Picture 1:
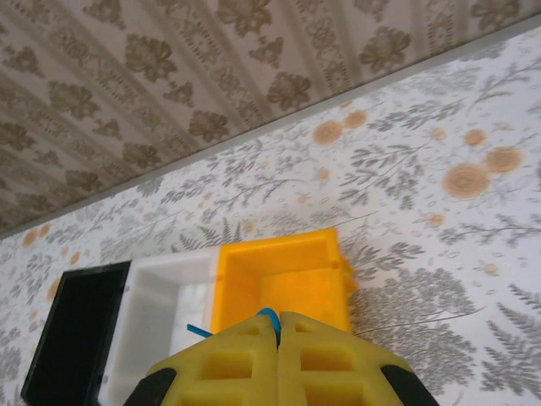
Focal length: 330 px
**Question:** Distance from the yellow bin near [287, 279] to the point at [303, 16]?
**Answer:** ~31.3 centimetres.

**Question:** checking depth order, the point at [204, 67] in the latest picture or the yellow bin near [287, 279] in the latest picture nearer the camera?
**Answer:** The yellow bin near [287, 279] in the latest picture.

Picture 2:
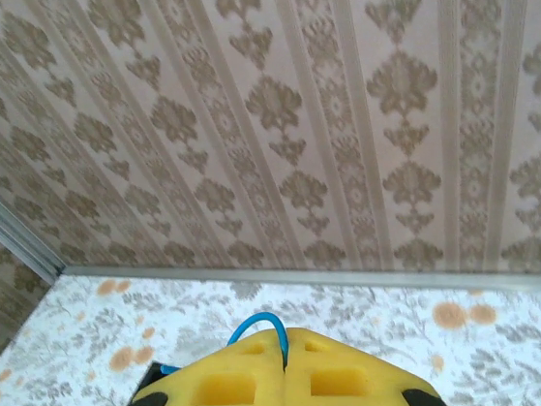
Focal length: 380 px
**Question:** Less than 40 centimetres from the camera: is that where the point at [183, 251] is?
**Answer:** No.

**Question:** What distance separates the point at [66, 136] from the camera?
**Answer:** ~57.0 centimetres.

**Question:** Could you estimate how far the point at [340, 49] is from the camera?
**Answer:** ~37.2 centimetres.

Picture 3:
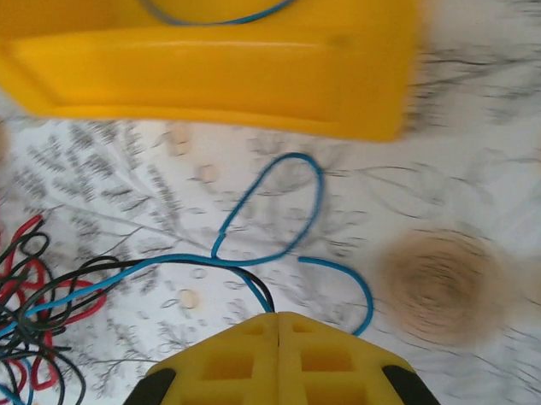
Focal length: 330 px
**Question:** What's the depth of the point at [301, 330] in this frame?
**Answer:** ~8.1 centimetres.

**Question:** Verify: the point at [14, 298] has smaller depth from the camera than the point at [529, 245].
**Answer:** No.

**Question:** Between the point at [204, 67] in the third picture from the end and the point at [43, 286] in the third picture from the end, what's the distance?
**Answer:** ~45.7 centimetres.

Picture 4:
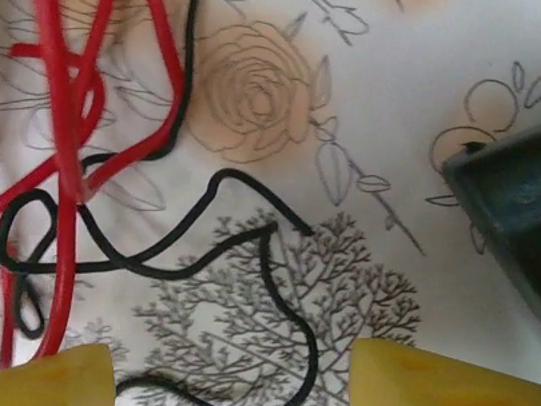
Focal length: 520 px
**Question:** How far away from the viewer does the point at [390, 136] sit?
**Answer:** ~10.0 centimetres.

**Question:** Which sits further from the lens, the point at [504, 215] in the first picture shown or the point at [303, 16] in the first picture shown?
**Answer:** The point at [303, 16] in the first picture shown.

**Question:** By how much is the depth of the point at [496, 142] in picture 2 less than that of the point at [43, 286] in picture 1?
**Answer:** 16.2 centimetres.

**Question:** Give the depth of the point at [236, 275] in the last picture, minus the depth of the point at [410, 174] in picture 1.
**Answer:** -26.3 centimetres.

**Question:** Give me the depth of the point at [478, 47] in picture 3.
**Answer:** ~9.1 centimetres.

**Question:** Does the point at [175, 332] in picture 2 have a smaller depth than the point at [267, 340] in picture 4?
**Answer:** No.

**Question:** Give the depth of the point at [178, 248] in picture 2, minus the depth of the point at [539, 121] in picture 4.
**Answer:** 60.9 centimetres.

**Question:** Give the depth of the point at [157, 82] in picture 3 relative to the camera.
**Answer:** ~9.1 centimetres.

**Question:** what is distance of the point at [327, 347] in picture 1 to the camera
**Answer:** ~7.1 centimetres.

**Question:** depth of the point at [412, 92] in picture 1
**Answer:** ~41.9 centimetres.

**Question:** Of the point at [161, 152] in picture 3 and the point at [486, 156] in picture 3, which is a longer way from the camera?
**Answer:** The point at [161, 152] in picture 3.

